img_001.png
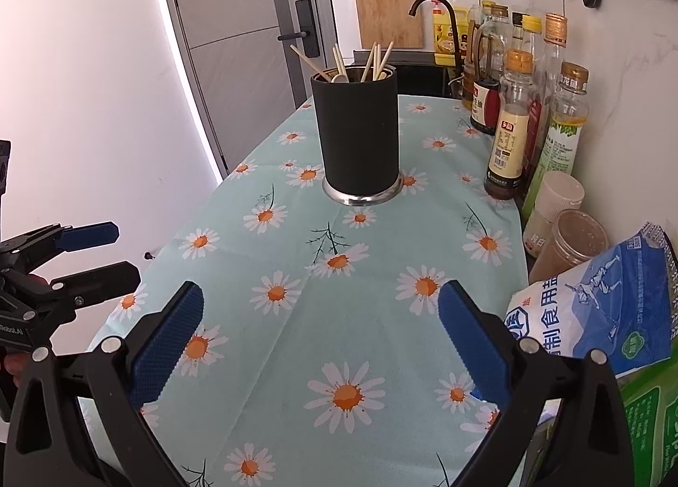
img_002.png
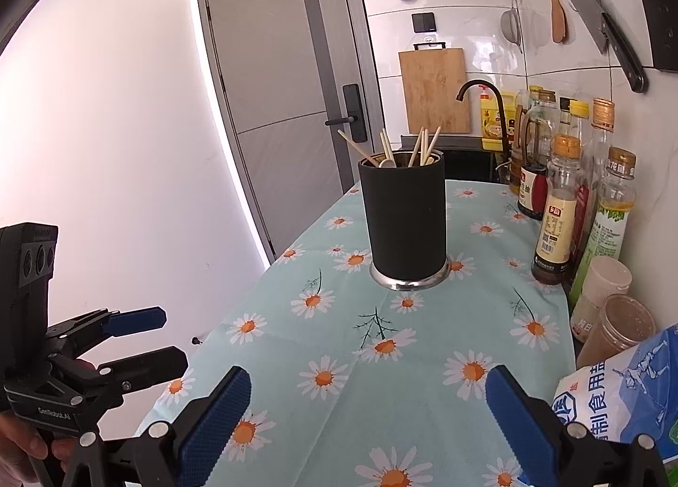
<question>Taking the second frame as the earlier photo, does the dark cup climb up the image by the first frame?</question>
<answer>yes</answer>
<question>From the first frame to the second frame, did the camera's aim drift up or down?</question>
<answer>up</answer>
